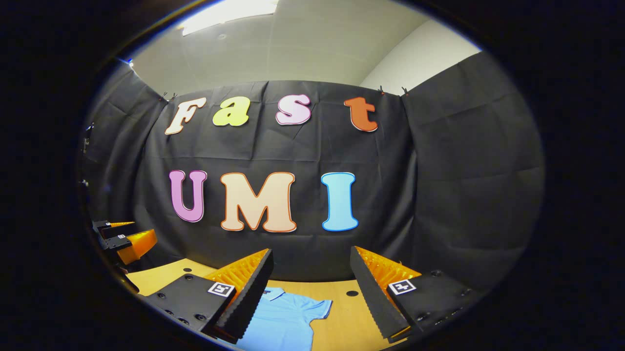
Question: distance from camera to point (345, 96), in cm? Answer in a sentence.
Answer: From the viewpoint of this photo, point (345, 96) is 90.7 cm away.

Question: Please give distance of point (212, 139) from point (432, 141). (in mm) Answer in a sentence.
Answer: The 3D distance between point (212, 139) and point (432, 141) comes to 1242 mm.

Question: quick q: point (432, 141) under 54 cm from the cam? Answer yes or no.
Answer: No

